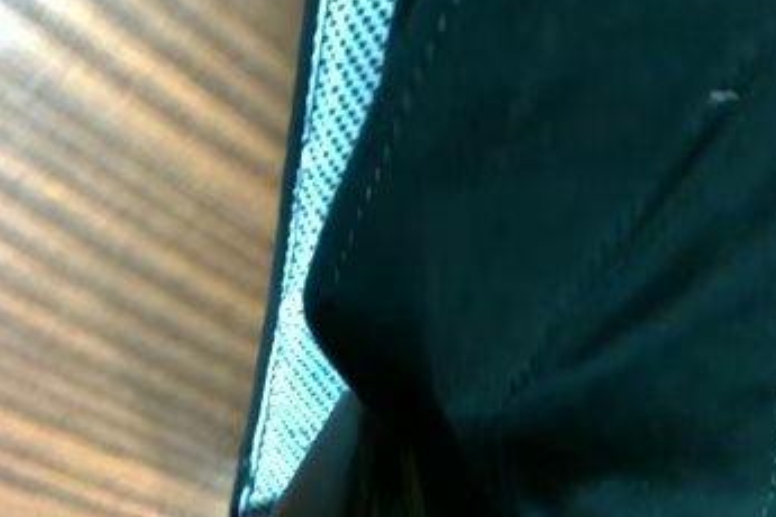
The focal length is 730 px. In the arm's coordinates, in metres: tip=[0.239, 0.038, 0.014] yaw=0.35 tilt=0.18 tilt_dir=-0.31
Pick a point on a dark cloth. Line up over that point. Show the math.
Dark cloth: pixel (732, 165)
Spot straight below the gripper: (368, 301)
Offset right in the image: about 0.061 m
Offset up in the image: about 0.016 m
Image right, in the arm's axes = (cos(yaw), sin(yaw)) = (cos(0.35), sin(0.35)) = (0.939, 0.343)
Image up, in the arm's axes = (-sin(yaw), cos(yaw)) = (-0.343, 0.939)
Move = offset right * image right + offset up * image up = 0.061 * (0.939, 0.343) + 0.016 * (-0.343, 0.939) = (0.052, 0.036) m
Goal = tip + move = (0.239, 0.038) + (0.052, 0.036) = (0.291, 0.074) m
Length of the move = sqrt(0.052^2 + 0.036^2) = 0.063 m
Lined up already (within 0.02 m)? 0.063 >= 0.02, so no
